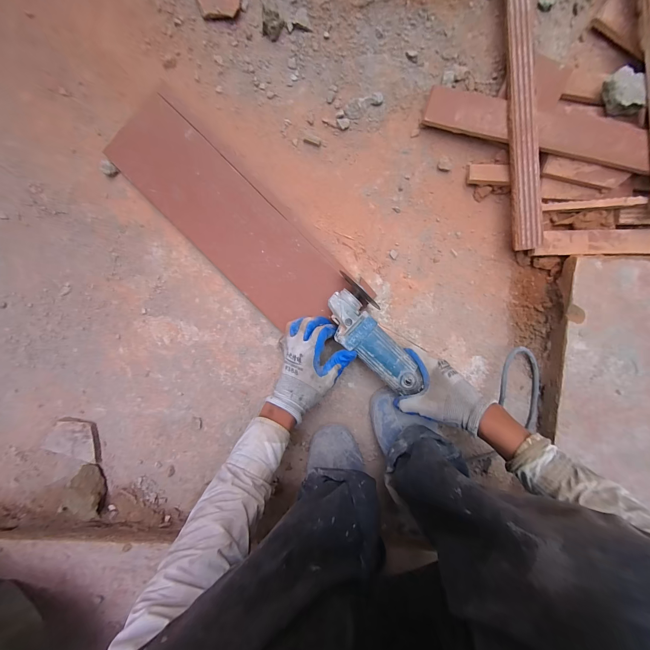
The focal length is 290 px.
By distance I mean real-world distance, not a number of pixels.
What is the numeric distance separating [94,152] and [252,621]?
2.206 ft

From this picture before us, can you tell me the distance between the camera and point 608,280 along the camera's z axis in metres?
0.441

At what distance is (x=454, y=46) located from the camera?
0.454 m

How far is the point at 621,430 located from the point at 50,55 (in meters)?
1.137

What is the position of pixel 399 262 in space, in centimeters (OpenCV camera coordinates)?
(13.0, -10.8, 49.7)

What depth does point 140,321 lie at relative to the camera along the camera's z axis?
51.6 cm

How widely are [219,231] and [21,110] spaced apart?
1.259 feet

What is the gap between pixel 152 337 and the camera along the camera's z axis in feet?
1.709

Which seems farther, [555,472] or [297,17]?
[297,17]

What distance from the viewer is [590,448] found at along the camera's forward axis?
47.5cm

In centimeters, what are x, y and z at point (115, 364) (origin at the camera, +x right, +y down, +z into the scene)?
(-38.2, 7.1, 52.2)

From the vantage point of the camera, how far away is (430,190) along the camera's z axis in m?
0.485

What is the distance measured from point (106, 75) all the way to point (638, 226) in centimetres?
92.6

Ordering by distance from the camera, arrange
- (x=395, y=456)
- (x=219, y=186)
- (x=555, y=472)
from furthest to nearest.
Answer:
(x=219, y=186), (x=395, y=456), (x=555, y=472)

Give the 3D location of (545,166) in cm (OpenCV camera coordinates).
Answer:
(34.6, -24.8, 44.8)

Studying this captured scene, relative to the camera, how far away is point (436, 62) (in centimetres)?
46.0

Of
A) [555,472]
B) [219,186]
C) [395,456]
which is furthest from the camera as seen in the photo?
[219,186]

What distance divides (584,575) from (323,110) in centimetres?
59.4

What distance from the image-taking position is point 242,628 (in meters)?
0.165

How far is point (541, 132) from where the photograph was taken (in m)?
0.430

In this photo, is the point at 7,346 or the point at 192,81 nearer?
the point at 192,81

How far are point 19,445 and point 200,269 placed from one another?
1.584ft

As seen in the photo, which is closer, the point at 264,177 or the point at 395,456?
the point at 395,456
